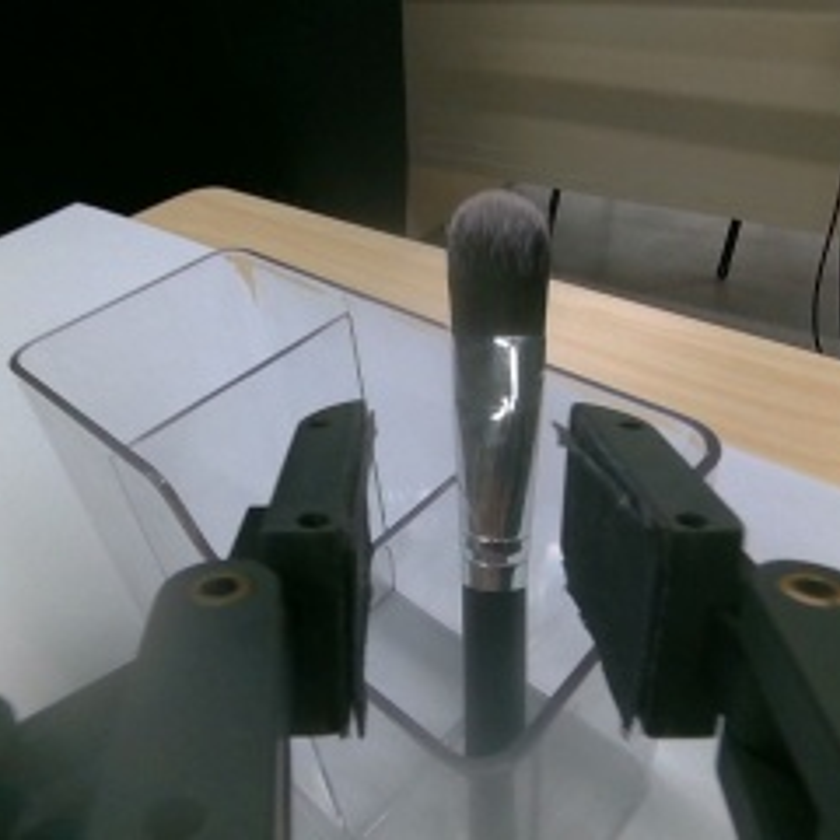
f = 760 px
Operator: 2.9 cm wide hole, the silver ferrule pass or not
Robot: yes
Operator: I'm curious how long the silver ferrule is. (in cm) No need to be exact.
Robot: 4
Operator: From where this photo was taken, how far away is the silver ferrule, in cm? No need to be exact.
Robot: 13
